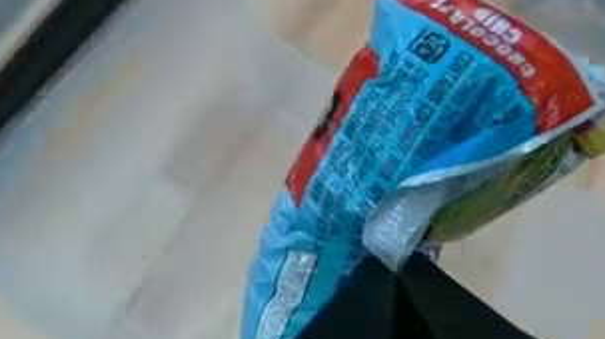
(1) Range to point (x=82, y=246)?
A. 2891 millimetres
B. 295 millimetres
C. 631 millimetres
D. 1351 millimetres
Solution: B
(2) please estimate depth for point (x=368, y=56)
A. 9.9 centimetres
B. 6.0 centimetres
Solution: A
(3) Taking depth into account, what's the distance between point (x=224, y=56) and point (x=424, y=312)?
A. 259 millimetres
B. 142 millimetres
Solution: A
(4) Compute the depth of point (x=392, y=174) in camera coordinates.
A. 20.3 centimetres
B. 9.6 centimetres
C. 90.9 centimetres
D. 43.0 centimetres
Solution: B
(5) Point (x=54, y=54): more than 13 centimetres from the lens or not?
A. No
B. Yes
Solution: B
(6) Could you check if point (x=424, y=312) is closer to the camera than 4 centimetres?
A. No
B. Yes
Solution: A
